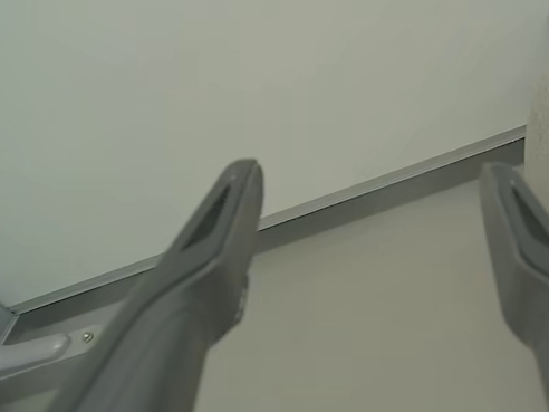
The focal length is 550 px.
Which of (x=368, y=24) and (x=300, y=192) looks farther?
(x=300, y=192)

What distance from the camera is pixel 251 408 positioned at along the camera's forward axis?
681mm

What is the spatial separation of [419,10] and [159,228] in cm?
47.9

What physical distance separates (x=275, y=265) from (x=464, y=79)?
0.396 meters

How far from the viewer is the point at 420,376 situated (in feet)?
1.947

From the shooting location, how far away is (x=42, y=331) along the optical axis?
3.147ft

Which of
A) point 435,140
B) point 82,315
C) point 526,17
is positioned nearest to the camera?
point 526,17

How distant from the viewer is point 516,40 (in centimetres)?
60.6

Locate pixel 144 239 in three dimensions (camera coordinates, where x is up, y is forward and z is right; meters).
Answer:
(-0.047, 0.849, -0.186)

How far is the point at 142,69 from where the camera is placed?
684 millimetres

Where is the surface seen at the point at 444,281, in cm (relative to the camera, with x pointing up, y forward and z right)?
(-9.4, 66.4, 20.9)

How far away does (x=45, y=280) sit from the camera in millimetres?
910

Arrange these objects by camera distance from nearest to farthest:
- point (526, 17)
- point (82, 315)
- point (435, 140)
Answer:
point (526, 17), point (435, 140), point (82, 315)

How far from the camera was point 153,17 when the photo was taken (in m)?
0.643

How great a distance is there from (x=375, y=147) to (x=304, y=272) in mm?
213

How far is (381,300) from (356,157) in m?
0.188

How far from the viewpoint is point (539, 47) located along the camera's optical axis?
0.607m

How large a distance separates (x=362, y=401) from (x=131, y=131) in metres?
0.436

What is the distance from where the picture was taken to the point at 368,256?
765 millimetres

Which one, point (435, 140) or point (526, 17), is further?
point (435, 140)

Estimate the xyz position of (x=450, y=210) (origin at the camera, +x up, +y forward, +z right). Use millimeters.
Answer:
(-8, 747, 247)

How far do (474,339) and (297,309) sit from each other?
0.252m

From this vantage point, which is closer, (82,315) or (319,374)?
(319,374)
